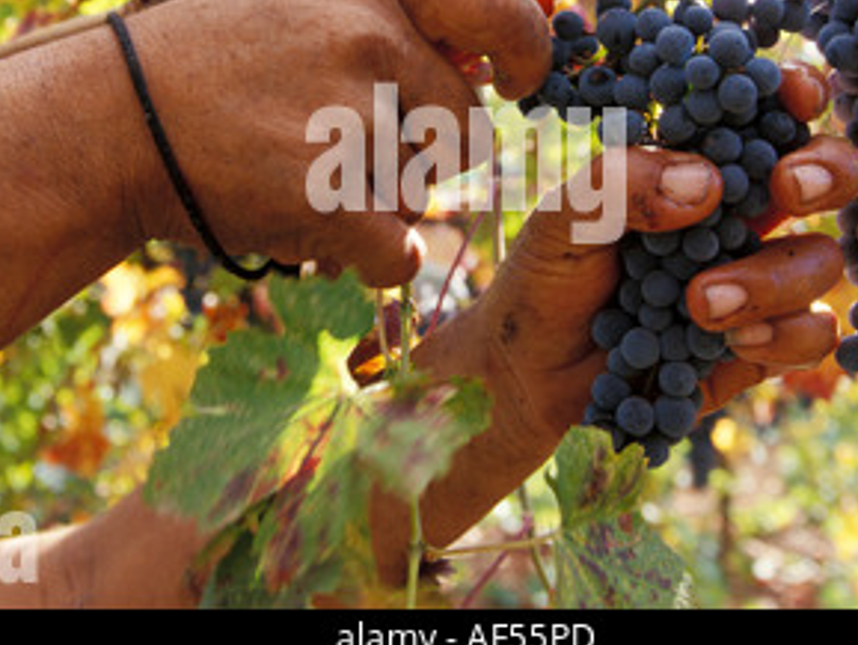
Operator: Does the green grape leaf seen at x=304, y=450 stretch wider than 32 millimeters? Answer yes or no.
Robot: yes
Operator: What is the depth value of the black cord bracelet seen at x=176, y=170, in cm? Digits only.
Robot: 43.0
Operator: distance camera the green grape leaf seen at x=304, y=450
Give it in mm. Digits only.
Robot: 388
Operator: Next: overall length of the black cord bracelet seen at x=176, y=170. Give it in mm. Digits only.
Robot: 75
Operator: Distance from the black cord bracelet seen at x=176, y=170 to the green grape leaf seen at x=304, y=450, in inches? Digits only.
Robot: 3.3
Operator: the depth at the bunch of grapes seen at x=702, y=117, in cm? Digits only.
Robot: 42.0
